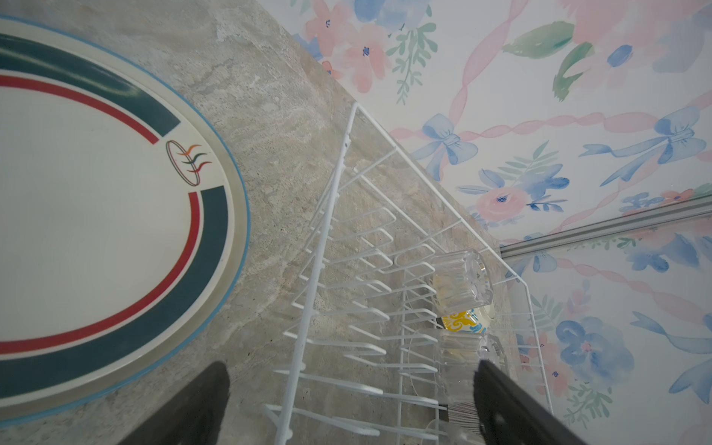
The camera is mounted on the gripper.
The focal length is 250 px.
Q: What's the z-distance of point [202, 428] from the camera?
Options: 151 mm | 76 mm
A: 76 mm
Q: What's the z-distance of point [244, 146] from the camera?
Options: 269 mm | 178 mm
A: 269 mm
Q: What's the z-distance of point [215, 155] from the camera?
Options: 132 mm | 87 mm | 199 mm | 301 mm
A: 199 mm
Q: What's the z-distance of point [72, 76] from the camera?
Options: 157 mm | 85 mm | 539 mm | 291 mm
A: 157 mm
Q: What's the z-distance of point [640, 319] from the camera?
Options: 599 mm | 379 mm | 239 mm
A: 599 mm
